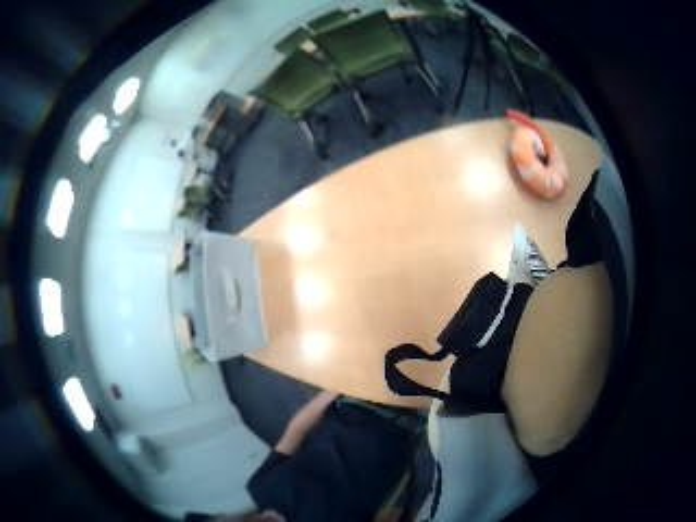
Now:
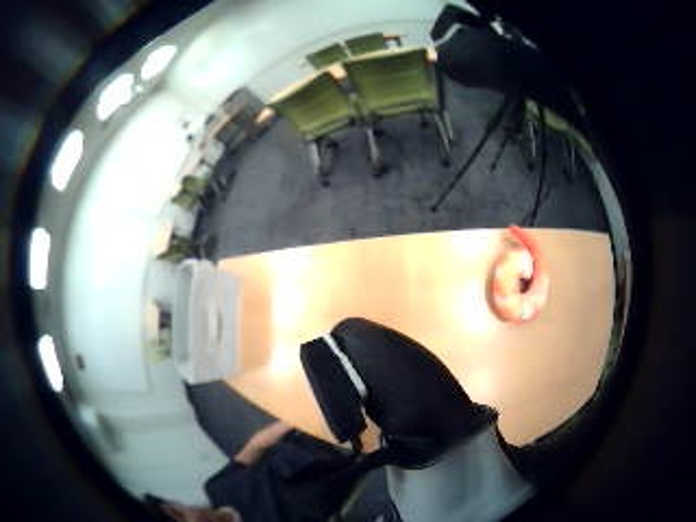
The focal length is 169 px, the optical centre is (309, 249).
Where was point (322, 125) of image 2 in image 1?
[307, 98]
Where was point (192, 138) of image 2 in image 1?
[183, 153]
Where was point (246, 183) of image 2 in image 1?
[247, 179]
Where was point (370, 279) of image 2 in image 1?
[389, 189]
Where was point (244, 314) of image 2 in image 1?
[263, 278]
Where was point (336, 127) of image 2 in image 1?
[320, 98]
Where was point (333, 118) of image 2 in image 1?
[316, 90]
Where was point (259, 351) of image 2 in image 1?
[285, 313]
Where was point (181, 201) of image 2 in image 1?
[188, 213]
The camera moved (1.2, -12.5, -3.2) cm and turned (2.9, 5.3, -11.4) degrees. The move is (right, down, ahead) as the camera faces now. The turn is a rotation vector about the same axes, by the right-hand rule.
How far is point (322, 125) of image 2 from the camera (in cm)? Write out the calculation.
Same point in image 1: (307, 98)
Lens distortion: too large to triangulate
Depth by eye: about 98.9 cm
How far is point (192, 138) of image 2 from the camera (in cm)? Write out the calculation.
Same point in image 1: (183, 153)
Lens distortion: too large to triangulate
Depth by eye: about 259.8 cm
